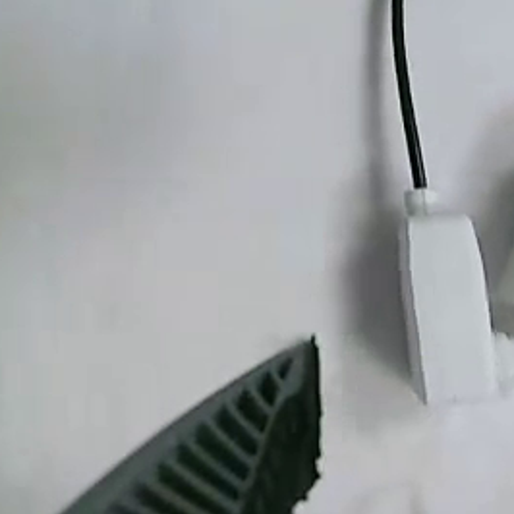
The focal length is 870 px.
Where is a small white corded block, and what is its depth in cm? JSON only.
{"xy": [449, 306], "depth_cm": 21.9}
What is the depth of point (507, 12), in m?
0.255
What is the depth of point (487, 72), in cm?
25.4
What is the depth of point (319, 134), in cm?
25.2
